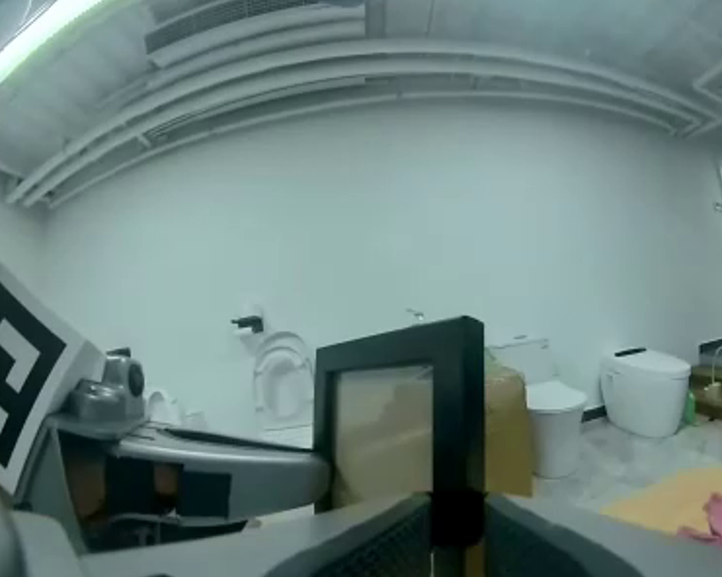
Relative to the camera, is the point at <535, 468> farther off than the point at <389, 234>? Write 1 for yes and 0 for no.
0

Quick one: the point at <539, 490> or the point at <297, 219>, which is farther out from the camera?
For the point at <297, 219> versus the point at <539, 490>, the deeper object is the point at <297, 219>.

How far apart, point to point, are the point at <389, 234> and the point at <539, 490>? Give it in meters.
The Euclidean distance from the point at <389, 234> to the point at <539, 490> measures 1.60 m.

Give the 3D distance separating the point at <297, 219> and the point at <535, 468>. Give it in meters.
Straight-line distance, the point at <297, 219> to the point at <535, 468>: 1.93 m.

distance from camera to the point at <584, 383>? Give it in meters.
Measured from the camera, the point at <584, 383> is 1.47 m away.

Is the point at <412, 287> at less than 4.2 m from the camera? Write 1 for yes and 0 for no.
1

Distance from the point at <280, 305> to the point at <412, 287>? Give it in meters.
distance from the point at <412, 287> to the point at <280, 305> is roughly 0.79 m

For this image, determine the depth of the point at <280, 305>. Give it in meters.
The camera's distance to the point at <280, 305> comes out to 1.83 m.

